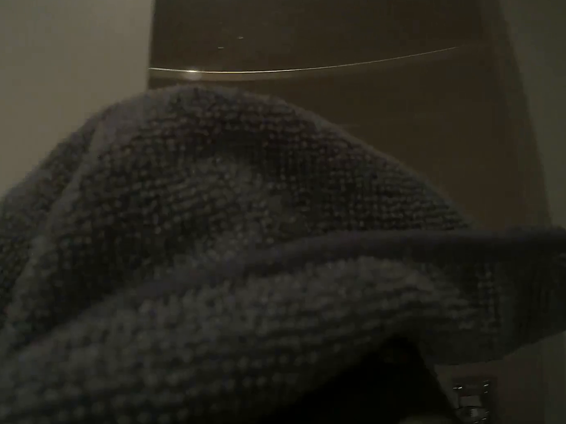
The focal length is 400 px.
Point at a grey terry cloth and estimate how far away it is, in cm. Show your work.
Position in the image: (209, 250)
Edge pixels: (147, 93), (247, 420)
Span in pixels = √((247 − 147)² + (420 − 93)²) = 342 px
Actual span ≈ 5.9 cm
Distance = focal length × actual span ÷ span in pixels = 400 × 5.9 ÷ 342 = 6.9 cm
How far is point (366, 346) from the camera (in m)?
0.062
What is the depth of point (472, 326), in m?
0.071
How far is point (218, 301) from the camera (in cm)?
6.1
